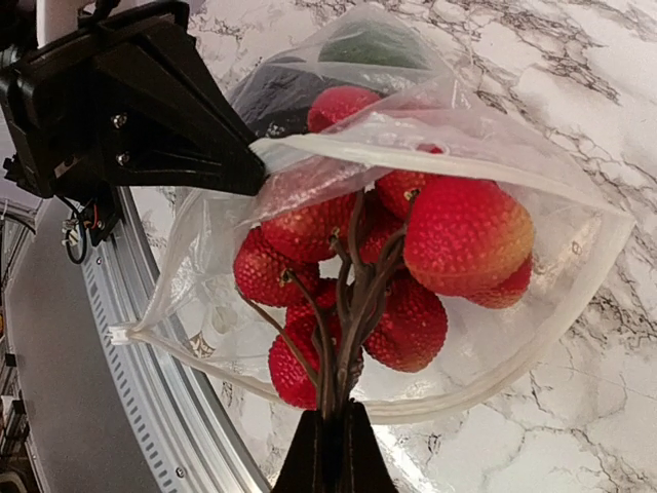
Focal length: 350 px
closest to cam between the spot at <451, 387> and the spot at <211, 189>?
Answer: the spot at <211, 189>
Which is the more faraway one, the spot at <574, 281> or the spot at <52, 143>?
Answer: the spot at <574, 281>
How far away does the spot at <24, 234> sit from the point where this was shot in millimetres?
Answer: 589 mm
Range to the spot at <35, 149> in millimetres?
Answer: 99 mm
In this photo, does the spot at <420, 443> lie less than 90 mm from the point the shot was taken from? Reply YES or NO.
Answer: NO
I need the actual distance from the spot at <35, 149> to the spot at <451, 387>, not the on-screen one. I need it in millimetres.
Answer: 241 mm
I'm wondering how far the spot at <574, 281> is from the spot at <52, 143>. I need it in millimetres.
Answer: 270 mm
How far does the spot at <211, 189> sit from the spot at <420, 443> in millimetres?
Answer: 189 mm
